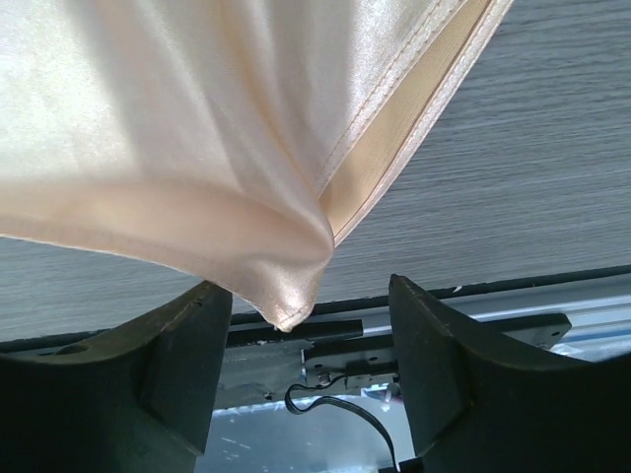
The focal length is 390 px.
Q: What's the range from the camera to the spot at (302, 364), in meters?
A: 0.290 m
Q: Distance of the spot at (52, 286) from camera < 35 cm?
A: yes
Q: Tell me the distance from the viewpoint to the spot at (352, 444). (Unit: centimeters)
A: 49.7 cm
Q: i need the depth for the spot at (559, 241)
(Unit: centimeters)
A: 21.6 cm
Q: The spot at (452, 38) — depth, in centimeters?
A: 12.2 cm
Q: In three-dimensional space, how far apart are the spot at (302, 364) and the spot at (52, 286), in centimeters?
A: 17.2 cm
